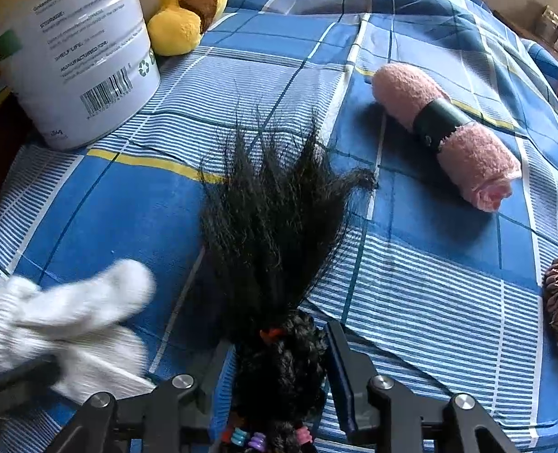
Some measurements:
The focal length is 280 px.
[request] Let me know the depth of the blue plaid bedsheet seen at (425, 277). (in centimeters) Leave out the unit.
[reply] 13.1
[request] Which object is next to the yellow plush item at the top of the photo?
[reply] A white container with a printed label and a barcode is next to the yellow plush item.
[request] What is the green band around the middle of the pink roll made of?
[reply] The band is black, not green; its material is unclear.
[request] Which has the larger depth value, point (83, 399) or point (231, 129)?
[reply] point (231, 129)
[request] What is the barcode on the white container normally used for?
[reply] A barcode is normally scanned to identify a product, for example at a checkout.
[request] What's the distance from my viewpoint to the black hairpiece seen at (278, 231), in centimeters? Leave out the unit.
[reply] 10.8
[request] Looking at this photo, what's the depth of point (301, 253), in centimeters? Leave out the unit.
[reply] 10.8
